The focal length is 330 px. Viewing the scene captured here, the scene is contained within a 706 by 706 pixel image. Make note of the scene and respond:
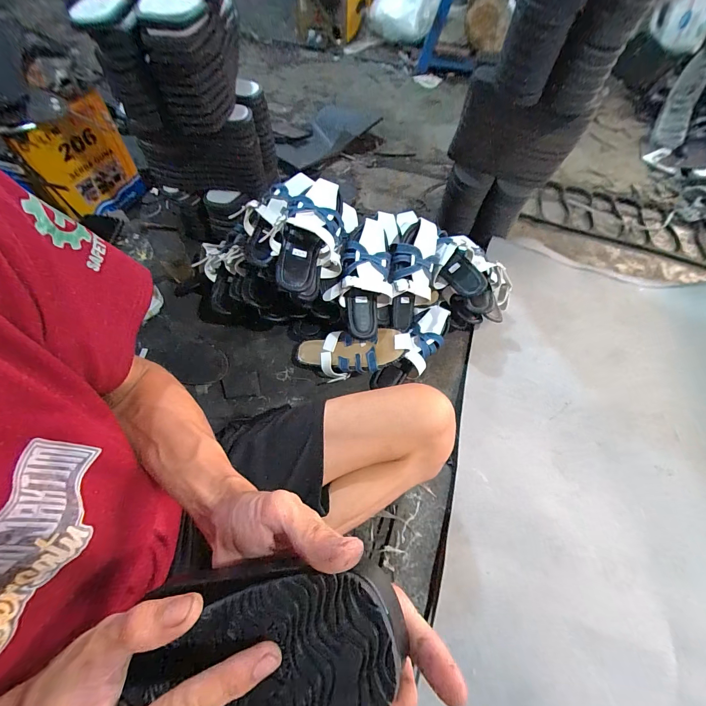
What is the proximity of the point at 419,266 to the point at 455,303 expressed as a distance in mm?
131

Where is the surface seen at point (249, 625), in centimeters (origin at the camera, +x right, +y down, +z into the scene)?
(-5.8, 15.3, 18.5)

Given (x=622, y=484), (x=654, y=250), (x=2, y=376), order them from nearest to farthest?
1. (x=2, y=376)
2. (x=622, y=484)
3. (x=654, y=250)

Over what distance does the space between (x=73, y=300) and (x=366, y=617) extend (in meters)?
0.290

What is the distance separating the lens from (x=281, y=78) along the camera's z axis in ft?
4.990

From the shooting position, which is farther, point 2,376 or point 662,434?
point 662,434

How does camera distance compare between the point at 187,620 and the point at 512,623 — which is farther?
the point at 512,623

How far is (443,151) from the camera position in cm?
110.4

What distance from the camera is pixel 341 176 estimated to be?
1063mm

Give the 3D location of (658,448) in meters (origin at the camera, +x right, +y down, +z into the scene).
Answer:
(0.619, 0.193, 0.668)

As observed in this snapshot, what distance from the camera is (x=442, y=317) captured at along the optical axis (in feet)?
2.314

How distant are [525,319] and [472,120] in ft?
1.525

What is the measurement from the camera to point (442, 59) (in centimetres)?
127.8

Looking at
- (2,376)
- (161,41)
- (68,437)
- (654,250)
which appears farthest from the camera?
(654,250)

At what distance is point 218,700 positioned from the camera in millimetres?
165

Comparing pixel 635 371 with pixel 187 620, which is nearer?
pixel 187 620

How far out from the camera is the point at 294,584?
0.180 m

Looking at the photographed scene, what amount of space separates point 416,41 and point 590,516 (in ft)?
5.533

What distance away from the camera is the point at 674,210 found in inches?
39.69

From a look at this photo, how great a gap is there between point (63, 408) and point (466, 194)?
2.842ft

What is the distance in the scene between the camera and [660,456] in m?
0.659

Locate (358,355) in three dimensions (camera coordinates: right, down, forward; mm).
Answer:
(11, 4, 651)

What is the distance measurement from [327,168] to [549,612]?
1.188m
